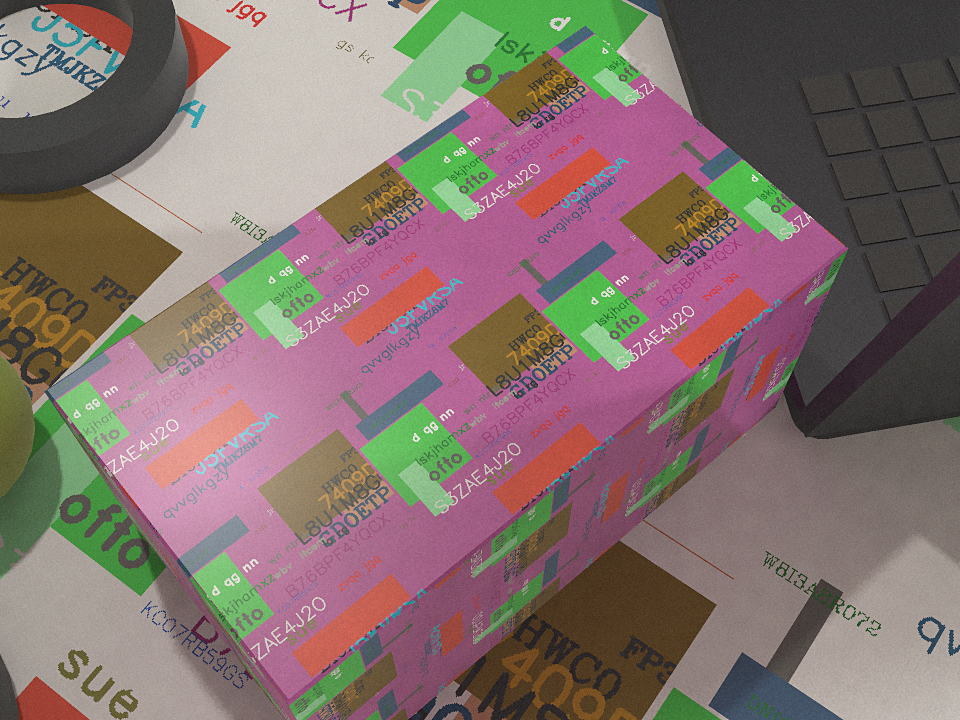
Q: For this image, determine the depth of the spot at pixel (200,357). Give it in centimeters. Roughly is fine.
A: about 32 cm
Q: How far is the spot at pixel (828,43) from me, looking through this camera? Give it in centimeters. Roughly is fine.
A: about 48 cm
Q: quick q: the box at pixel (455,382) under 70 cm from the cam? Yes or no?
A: yes
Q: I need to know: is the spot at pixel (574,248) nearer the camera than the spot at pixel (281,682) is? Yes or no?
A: no
